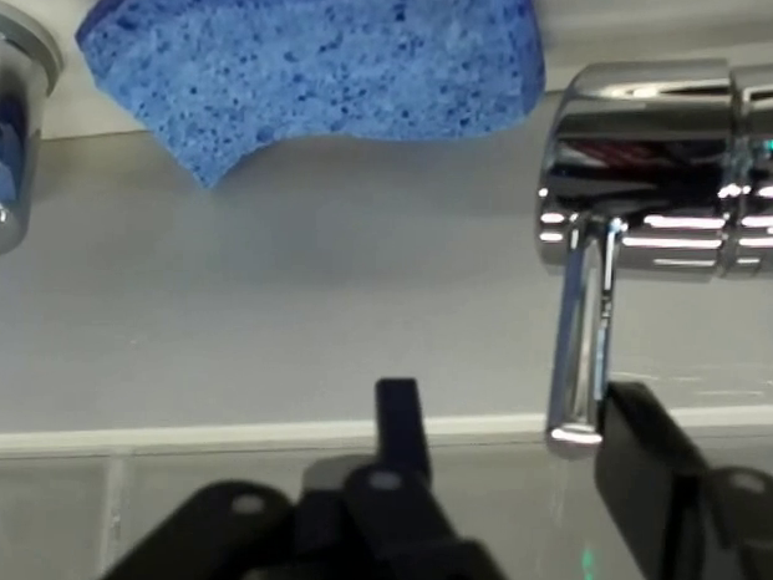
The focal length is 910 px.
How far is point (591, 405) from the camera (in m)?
0.164
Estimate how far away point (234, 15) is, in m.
0.218
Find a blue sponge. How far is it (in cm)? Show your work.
Location: (357, 32)
Opposite edges: (103, 90), (530, 1)
Size in pixels = sqrt((530 - 103)^2 + (90 - 1)^2) = 436 px
Physical size: about 10.8 cm
Distance from the camera = focal length * physical size / size in pixels = 910 * 10.8 / 436 = 22.5 cm
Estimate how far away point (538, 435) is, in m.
0.252
